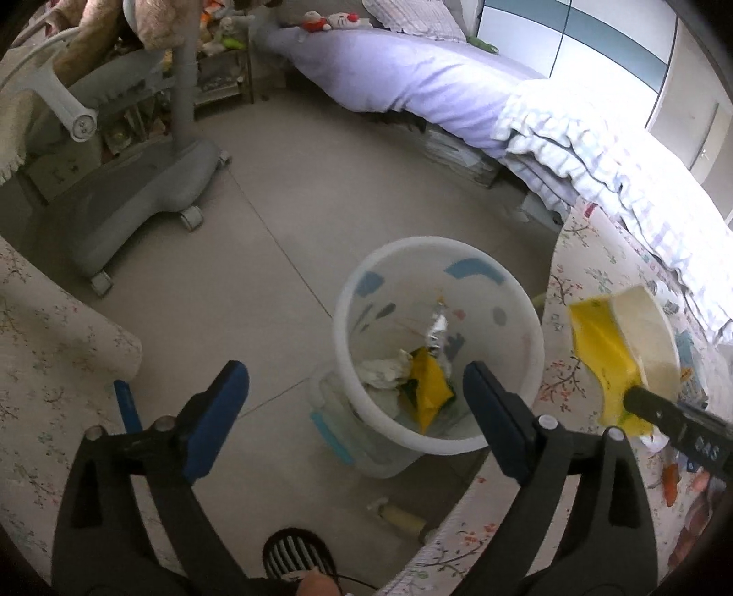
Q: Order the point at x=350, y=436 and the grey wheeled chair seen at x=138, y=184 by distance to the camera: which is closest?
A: The point at x=350, y=436.
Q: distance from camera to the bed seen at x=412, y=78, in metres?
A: 0.589 m.
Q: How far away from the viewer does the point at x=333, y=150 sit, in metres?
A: 0.880 m.
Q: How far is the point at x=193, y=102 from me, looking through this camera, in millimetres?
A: 571 mm.
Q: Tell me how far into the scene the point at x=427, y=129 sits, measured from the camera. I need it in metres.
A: 0.815 m.
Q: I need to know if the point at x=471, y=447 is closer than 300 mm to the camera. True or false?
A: True.
